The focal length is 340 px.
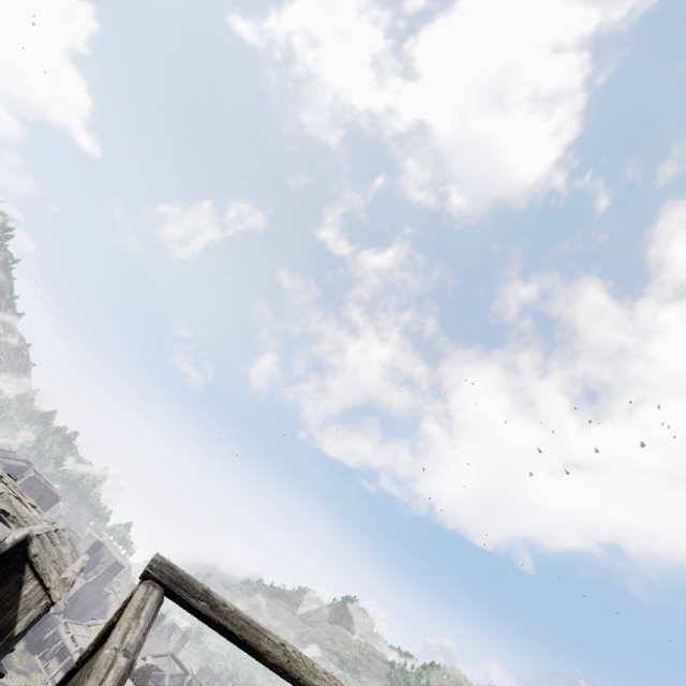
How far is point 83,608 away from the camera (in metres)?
52.9

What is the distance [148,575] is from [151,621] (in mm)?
828

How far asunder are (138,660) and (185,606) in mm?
22035

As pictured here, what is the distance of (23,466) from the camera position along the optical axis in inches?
1831

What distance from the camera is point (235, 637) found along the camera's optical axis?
5949mm

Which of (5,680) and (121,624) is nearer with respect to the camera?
(121,624)

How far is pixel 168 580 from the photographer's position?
5.94 meters

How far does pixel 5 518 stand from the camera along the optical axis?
11.2m

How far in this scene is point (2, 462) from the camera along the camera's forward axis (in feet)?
164

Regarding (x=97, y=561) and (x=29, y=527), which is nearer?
(x=29, y=527)

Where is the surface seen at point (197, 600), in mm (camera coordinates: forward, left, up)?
(5961, 2524, -4480)

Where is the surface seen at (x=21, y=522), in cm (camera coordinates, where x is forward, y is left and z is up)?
(1136, 1063, -595)

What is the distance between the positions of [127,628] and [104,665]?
609 mm

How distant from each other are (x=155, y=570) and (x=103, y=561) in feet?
233

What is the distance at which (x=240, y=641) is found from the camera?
19.5 feet

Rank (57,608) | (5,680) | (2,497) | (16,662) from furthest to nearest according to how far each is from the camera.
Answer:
(57,608) > (16,662) > (5,680) > (2,497)

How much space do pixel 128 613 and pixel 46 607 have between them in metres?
9.80

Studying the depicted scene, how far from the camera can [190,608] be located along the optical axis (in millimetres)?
5922

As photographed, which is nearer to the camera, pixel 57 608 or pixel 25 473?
pixel 57 608

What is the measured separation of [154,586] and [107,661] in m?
1.57

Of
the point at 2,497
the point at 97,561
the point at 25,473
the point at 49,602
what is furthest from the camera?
the point at 97,561

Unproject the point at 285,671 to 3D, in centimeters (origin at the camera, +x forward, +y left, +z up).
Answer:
(598, 100, -573)

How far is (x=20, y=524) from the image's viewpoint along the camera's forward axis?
1132cm
